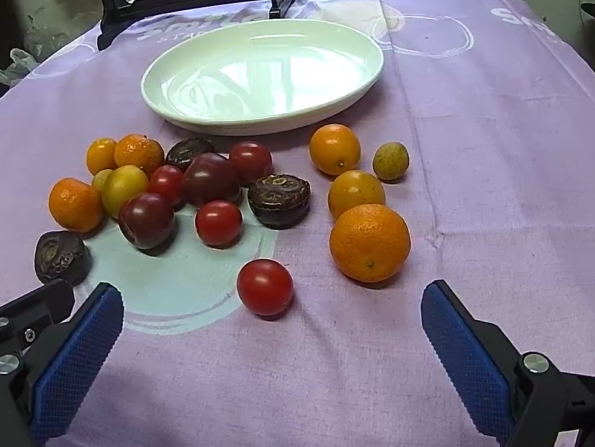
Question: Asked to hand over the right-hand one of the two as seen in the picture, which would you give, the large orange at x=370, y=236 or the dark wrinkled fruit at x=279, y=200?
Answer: The large orange.

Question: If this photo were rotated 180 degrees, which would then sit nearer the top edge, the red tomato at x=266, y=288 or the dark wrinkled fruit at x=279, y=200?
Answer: The red tomato.

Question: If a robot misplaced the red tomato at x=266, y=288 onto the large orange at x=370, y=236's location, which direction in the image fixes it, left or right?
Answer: Left.

